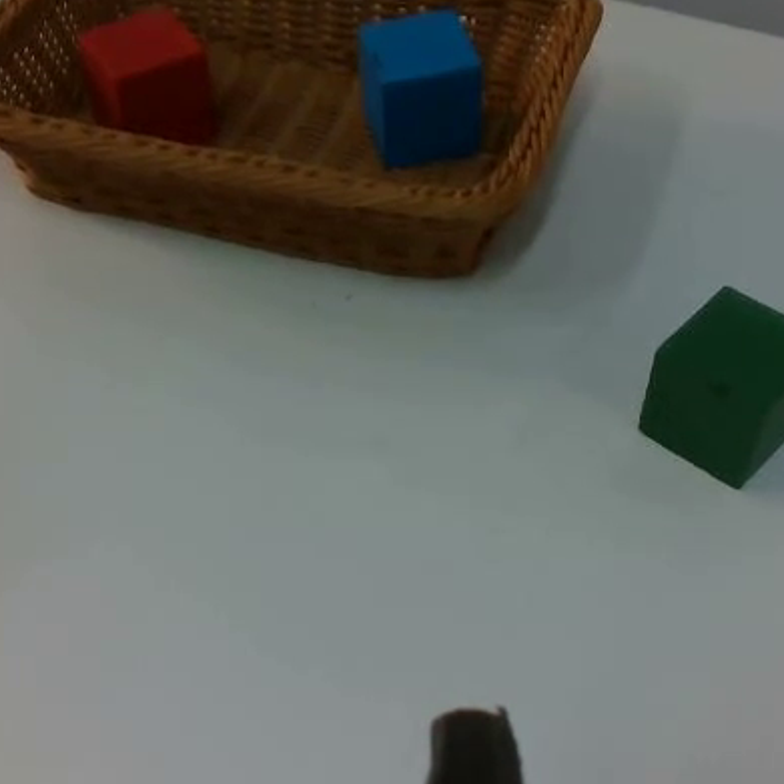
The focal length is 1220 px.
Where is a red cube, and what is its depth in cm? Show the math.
Position in the image: (145, 65)
Edges: (91, 95), (206, 69)
Span in pixels = √((206 - 91)² + (95 - 69)²) = 118 px
Physical span ≈ 5.9 cm
Distance = focal length × physical span / span in pixels = 1220 × 5.9 / 118 = 61.0 cm
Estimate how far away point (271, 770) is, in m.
0.413
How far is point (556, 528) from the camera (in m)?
0.475
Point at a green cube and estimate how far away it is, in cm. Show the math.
Position in the image: (738, 371)
Edges: (692, 461), (769, 307)
Span in pixels = √((769 - 692)² + (461 - 307)²) = 172 px
Physical span ≈ 6.6 cm
Distance = focal length × physical span / span in pixels = 1220 × 6.6 / 172 = 46.8 cm
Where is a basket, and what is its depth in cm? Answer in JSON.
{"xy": [291, 181], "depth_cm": 52.3}
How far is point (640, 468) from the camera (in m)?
0.494
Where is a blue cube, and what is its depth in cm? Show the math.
Position in the image: (422, 65)
Edges: (410, 17), (434, 161)
Span in pixels = √((434 - 410)² + (161 - 17)²) = 146 px
Physical span ≈ 6.8 cm
Distance = focal length × physical span / span in pixels = 1220 × 6.8 / 146 = 56.8 cm
